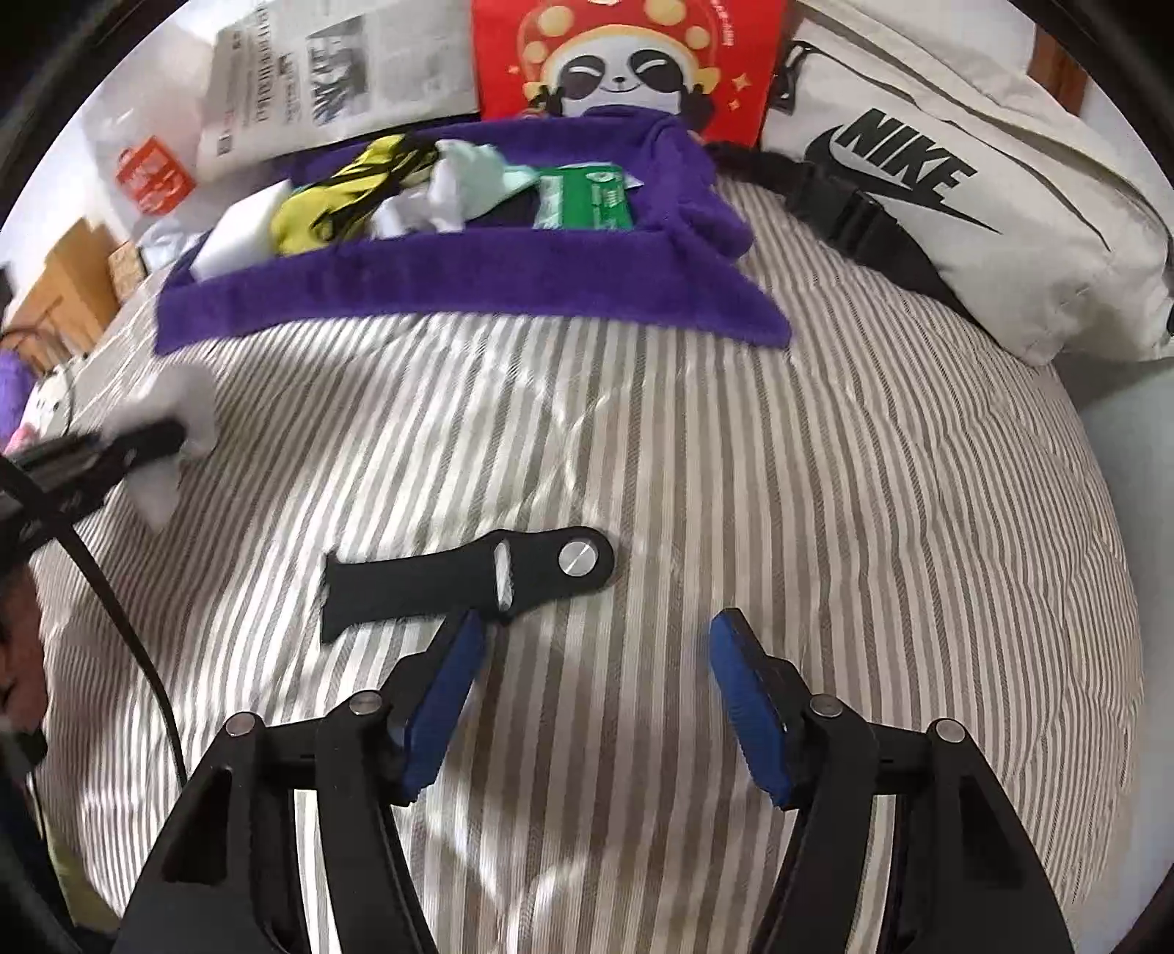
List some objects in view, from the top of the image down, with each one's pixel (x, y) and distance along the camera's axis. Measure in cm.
green packet: [587, 196], 21.9 cm
yellow black cloth: [338, 208], 15.4 cm
purple fabric basket: [677, 268], 15.8 cm
black watch strap: [502, 575], 12.3 cm

